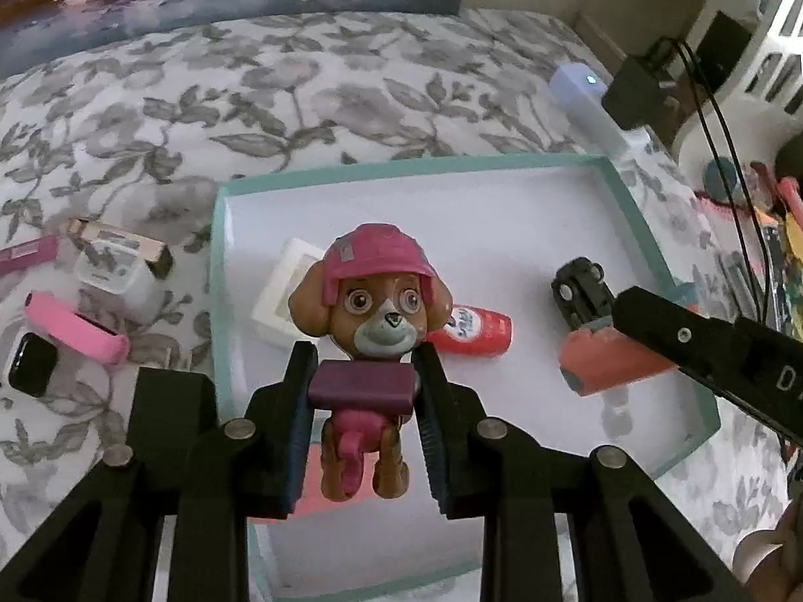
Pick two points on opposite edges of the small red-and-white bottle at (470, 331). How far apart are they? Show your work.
Actual size ≈ 2.7 cm
Edges: (467, 356), (473, 307)
Size in the image = √((473 − 467)² + (356 − 307)²) = 49 px
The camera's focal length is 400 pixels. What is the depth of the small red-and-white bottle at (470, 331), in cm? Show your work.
Depth = focal length × actual size ÷ size in the image = 400 × 2.7 ÷ 49 = 22.0 cm
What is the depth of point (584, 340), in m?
0.150
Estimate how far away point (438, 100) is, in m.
0.330
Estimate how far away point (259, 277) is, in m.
0.232
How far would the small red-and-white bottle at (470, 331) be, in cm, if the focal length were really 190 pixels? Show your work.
Depth = focal length × actual size ÷ size in the image = 190 × 2.7 ÷ 49 = 10.5 cm
